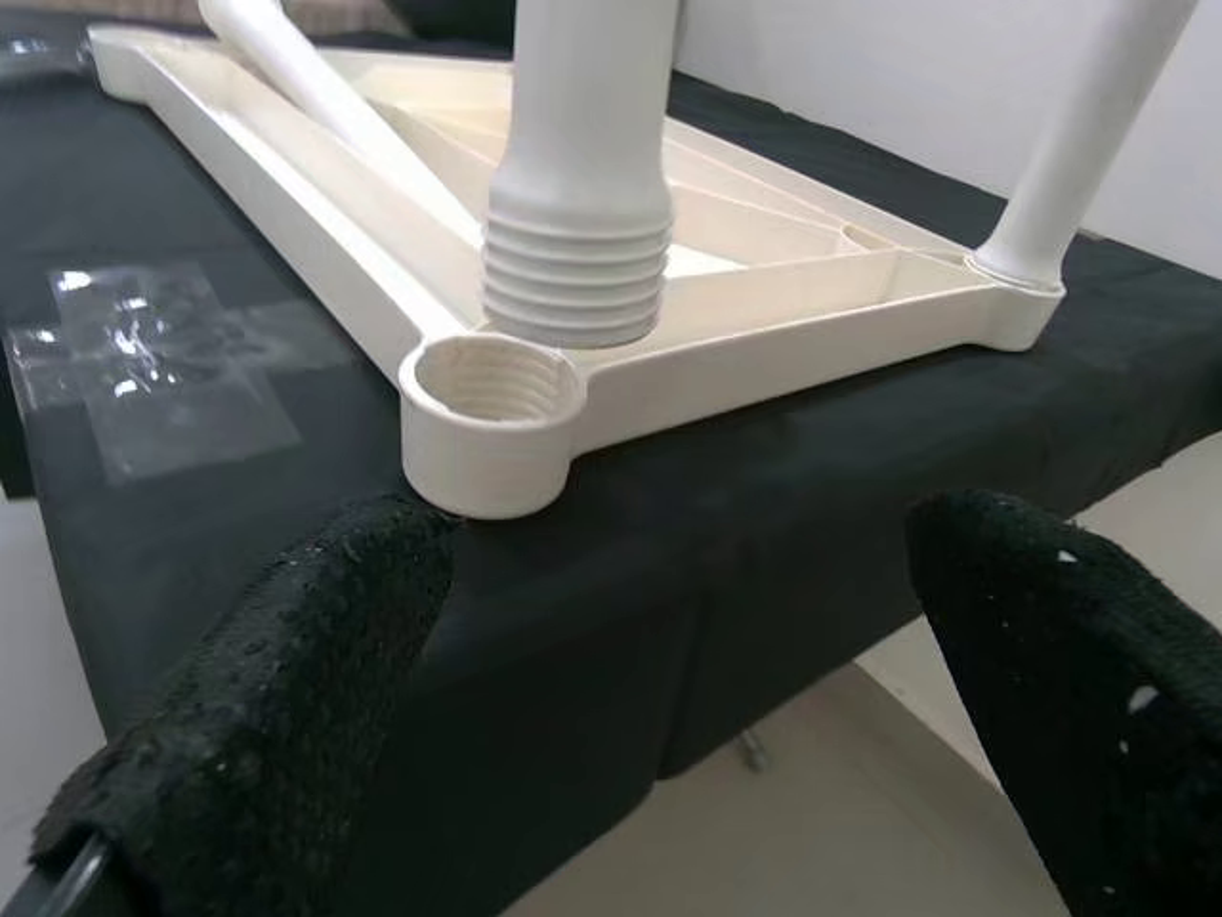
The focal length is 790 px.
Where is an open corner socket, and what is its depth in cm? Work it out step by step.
Position in the image: (491, 392)
Endpoints: (403, 426), (575, 426)
Size in the image = 575 - 403 = 172 px
Physical size ~ 5.0 cm
Distance from the camera = focal length * physical size / size in the image = 790 * 5.0 / 172 = 23.0 cm
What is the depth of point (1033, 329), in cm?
43.4
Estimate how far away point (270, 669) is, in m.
0.062
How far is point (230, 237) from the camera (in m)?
0.368
